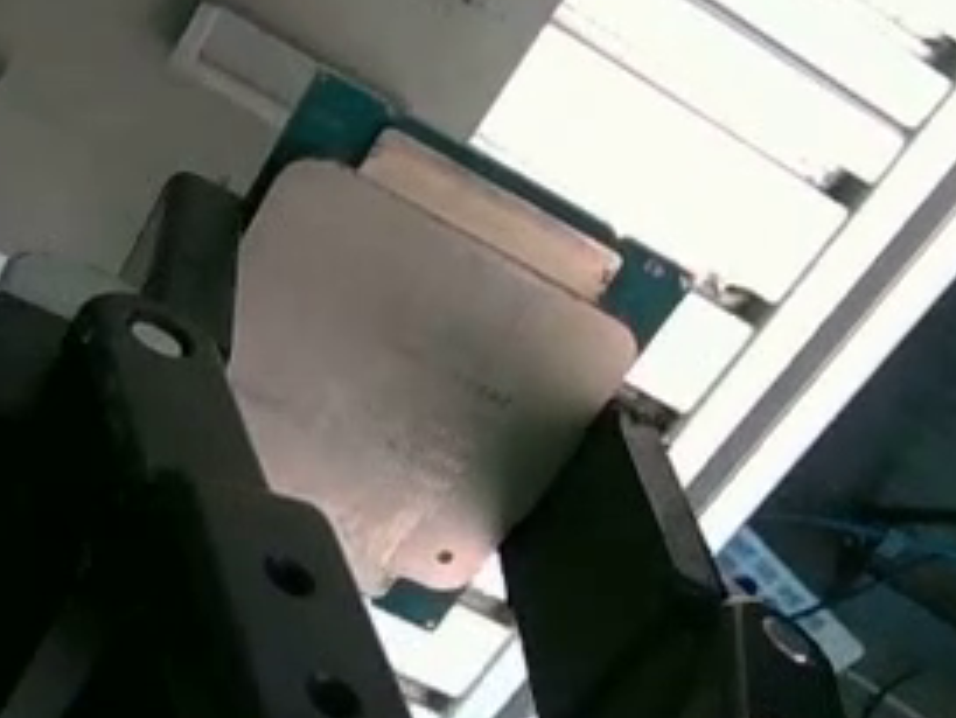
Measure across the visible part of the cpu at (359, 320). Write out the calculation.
Real span ≈ 4.3 cm
Edges: (242, 232), (559, 470)
Span in the image = sqrt((559 - 242)^2 + (470 - 232)^2) = 396 px
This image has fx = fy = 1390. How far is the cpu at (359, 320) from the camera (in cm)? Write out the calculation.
Depth = focal length * real span / span in the image = 1390 * 4.3 / 396 = 15.1 cm
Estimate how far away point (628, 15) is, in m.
0.340
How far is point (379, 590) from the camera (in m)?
0.155
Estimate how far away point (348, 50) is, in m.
0.337
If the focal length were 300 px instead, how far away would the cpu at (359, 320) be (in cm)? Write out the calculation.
Depth = focal length * real span / span in the image = 300 * 4.3 / 396 = 3.3 cm
